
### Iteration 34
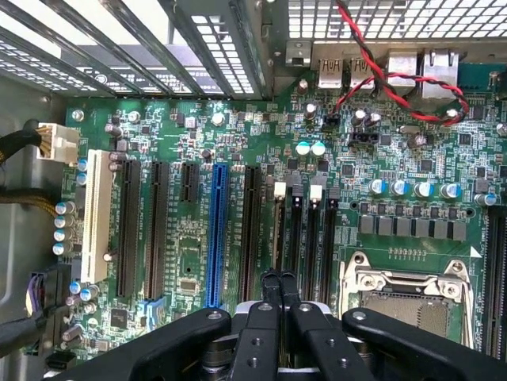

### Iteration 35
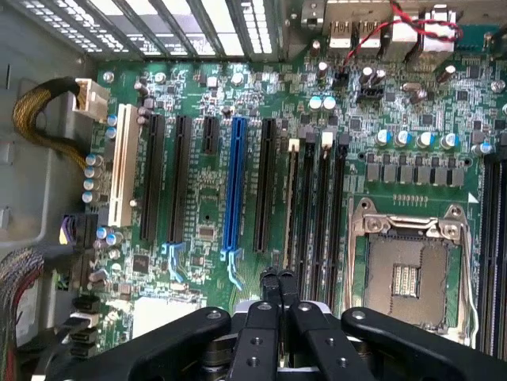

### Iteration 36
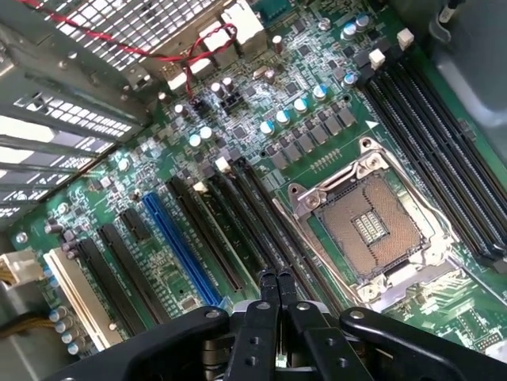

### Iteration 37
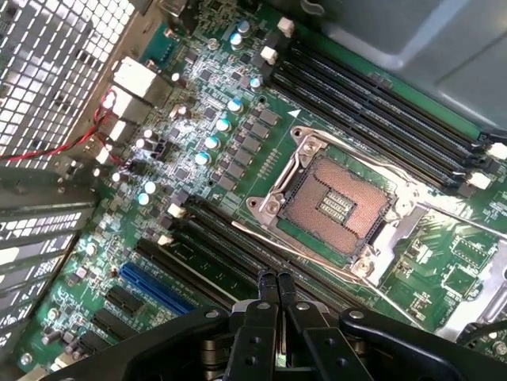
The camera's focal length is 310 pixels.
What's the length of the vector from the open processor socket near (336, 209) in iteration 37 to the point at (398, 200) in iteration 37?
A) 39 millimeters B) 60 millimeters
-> A
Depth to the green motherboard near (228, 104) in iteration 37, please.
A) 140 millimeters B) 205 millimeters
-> B
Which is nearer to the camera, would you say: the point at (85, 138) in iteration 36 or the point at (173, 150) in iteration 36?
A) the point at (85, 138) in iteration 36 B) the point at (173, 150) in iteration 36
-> A
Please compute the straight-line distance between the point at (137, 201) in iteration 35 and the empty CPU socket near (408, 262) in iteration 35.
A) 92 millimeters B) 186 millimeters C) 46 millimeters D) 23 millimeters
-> B
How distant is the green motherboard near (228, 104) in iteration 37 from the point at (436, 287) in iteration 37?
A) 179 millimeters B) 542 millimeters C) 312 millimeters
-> A
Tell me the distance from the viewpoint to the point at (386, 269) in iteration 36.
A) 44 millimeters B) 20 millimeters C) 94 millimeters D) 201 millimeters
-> D
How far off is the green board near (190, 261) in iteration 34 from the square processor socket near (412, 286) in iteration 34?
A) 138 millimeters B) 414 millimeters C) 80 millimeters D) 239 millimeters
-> A
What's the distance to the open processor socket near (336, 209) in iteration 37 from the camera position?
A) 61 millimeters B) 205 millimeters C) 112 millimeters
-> B
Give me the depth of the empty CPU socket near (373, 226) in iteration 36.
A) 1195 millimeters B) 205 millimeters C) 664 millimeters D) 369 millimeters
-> B
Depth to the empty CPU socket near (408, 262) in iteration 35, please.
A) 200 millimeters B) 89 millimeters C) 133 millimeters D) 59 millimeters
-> A
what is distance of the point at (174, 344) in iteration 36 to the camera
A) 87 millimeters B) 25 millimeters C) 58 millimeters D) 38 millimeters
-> A
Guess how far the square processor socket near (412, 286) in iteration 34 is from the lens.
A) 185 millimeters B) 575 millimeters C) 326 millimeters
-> A
